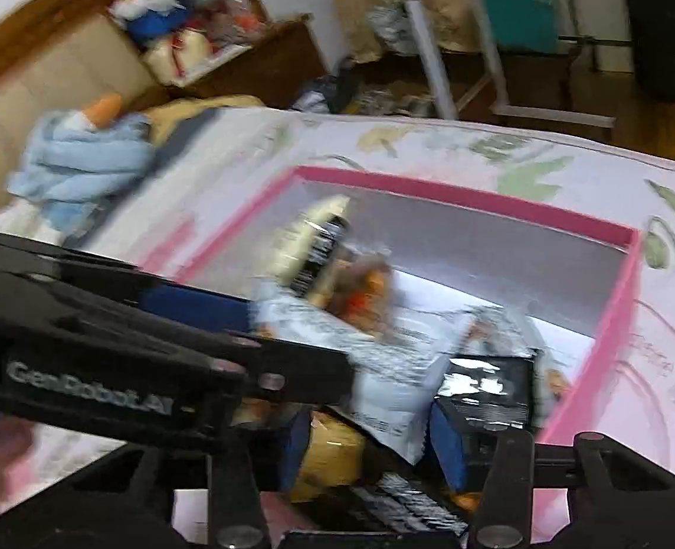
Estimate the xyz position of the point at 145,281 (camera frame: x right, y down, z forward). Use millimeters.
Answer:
(-84, 2, 180)

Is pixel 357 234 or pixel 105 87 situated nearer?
pixel 357 234

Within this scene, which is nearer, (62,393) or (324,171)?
(62,393)

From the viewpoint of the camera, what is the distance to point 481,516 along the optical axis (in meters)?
0.059

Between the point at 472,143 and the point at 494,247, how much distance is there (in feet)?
0.858

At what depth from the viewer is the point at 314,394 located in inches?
5.36

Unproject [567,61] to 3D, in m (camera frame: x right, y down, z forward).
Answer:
(0.708, -0.693, 1.142)

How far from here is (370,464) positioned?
0.197 meters

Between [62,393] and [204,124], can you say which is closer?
[62,393]

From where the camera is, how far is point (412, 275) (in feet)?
1.260

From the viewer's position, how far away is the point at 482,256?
0.295 m

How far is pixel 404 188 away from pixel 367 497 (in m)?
0.205

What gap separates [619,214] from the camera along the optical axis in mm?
332

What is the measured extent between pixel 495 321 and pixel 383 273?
8.6cm

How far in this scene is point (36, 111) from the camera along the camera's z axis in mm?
987

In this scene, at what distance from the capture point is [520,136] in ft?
1.562

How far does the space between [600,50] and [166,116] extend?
1.491m
